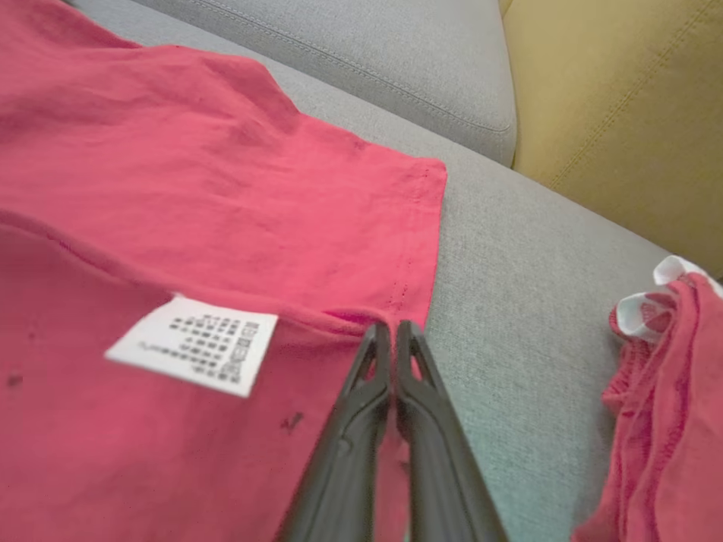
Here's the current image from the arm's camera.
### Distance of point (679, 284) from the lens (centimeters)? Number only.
14.2

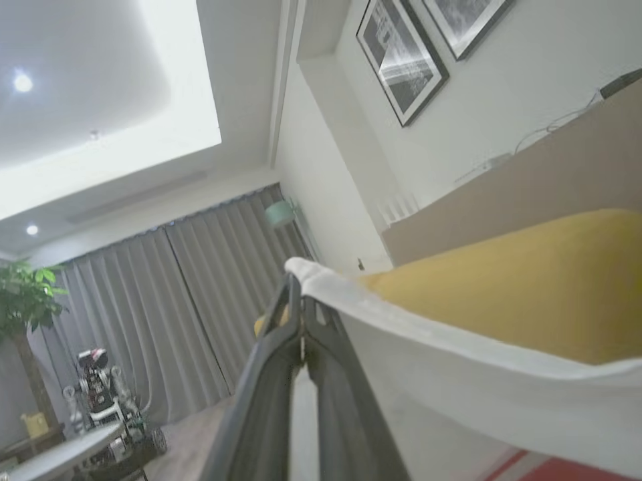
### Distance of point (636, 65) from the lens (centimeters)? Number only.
87.3

